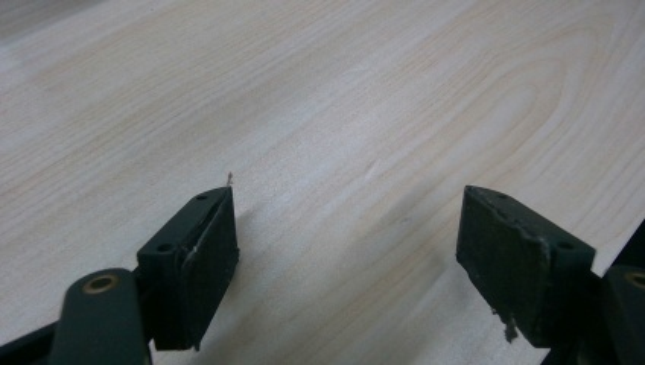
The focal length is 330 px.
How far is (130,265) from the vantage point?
0.102 m

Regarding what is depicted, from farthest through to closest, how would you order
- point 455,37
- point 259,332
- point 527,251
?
point 455,37
point 259,332
point 527,251

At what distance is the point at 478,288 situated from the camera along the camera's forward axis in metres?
0.084

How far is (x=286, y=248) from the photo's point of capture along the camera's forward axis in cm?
10.8

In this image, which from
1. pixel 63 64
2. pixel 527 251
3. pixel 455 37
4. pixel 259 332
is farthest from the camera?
pixel 455 37

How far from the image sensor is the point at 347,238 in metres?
0.111

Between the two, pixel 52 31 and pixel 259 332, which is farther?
pixel 52 31

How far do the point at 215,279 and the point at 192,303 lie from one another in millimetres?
11

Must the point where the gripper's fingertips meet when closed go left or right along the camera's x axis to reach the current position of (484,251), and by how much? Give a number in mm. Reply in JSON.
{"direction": "right", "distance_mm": 30}

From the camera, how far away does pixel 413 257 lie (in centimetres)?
11.0

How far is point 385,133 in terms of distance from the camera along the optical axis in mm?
127

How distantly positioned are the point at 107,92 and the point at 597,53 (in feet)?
0.697

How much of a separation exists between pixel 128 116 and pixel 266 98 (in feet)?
0.166

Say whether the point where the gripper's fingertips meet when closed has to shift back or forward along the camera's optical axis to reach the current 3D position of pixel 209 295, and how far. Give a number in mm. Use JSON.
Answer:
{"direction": "back", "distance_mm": 39}

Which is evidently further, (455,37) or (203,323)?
(455,37)

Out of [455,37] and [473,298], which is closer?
[473,298]

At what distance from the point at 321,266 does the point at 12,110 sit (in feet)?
0.402

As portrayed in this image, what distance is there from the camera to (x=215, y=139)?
12.0 cm

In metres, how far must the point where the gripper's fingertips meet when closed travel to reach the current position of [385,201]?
0.013

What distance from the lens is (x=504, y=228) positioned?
7.2 centimetres

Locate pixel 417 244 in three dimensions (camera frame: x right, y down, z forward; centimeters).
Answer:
(3.2, 2.1, 11.2)

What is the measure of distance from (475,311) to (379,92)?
0.087 m

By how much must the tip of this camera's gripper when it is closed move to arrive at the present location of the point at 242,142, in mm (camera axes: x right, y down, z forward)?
(-39, -22, 7)

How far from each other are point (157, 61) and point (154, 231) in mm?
69

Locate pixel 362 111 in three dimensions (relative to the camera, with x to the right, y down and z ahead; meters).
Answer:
(0.016, -0.028, 0.130)

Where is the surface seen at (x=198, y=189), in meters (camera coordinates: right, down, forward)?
(-0.042, 0.002, 0.112)

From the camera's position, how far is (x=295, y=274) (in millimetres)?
105
